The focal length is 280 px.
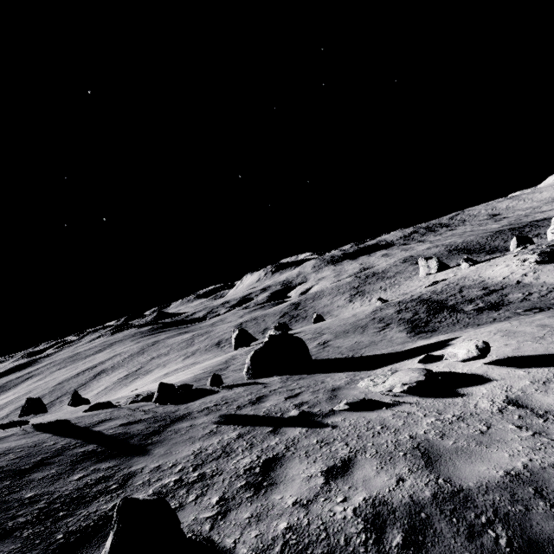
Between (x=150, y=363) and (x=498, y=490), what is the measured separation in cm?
7859

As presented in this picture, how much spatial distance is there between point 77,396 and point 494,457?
13.1 metres

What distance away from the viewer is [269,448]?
4551 millimetres

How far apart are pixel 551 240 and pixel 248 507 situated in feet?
205

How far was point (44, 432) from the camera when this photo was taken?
22.5 ft

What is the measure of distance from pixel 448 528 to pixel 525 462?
1404 millimetres

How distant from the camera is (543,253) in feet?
88.9

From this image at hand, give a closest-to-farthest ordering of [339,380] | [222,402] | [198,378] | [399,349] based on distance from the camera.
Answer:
[222,402] < [339,380] < [399,349] < [198,378]

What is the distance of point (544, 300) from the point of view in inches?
683

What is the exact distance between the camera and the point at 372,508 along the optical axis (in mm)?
2766

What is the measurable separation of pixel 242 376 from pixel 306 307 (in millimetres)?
66530

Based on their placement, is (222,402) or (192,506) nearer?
(192,506)

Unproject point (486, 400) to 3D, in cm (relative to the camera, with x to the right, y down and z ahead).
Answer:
(379, 223, 500)

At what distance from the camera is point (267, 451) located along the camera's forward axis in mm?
4461

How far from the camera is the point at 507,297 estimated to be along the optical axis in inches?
808

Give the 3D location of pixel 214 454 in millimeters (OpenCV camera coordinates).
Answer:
(-1054, 2988, 4652)

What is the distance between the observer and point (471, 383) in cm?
588

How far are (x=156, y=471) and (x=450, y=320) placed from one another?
17.7m

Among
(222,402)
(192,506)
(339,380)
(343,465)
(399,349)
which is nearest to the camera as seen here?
(192,506)

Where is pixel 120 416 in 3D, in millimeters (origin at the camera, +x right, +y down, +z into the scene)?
(-4407, 3943, 7812)

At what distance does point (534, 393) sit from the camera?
4707 mm

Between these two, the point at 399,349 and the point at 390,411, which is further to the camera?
the point at 399,349

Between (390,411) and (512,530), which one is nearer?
(512,530)
